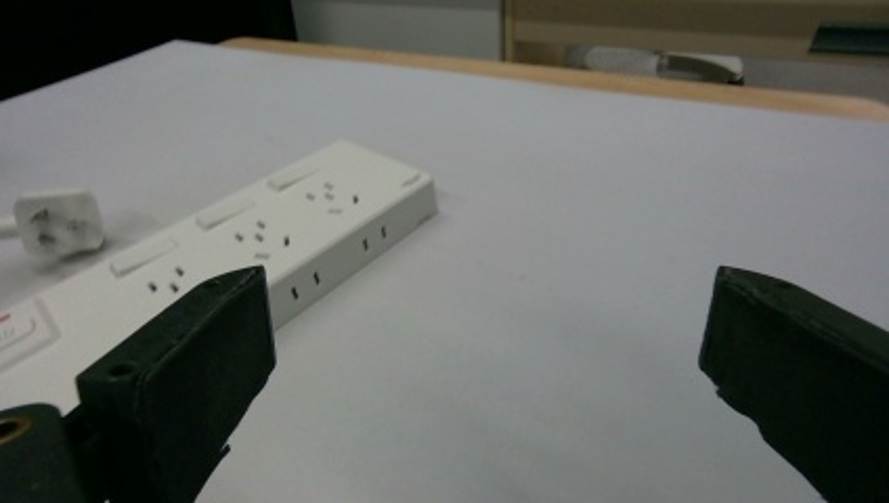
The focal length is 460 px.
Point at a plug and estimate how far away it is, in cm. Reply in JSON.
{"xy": [57, 219], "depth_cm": 24.9}
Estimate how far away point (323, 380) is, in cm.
18.5
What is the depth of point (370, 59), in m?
0.559
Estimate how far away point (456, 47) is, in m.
1.529
